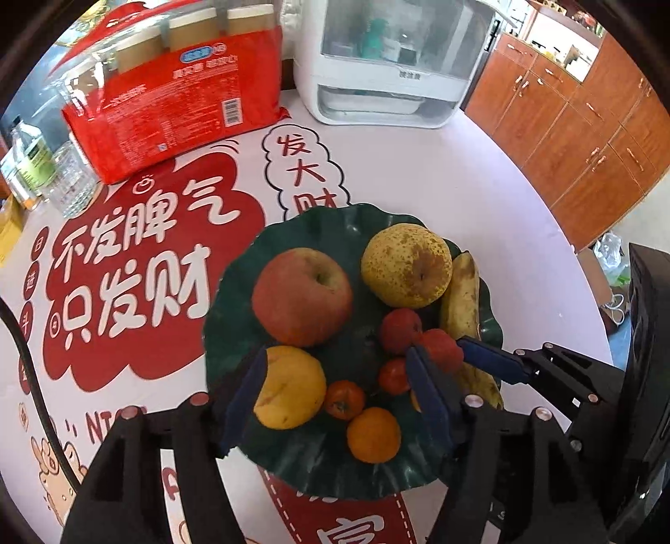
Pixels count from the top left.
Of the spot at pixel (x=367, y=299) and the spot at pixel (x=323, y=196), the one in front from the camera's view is the spot at pixel (x=367, y=299).
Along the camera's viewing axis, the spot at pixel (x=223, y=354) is 17 centimetres out.
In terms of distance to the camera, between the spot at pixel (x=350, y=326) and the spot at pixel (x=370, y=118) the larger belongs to the spot at pixel (x=370, y=118).
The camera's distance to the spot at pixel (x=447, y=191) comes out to 29 centimetres.
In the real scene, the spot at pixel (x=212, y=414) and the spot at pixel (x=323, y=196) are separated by 24 centimetres, point to point.
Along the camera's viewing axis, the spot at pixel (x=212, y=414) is 7 centimetres out.
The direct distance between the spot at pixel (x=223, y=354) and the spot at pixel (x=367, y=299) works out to 12 centimetres.
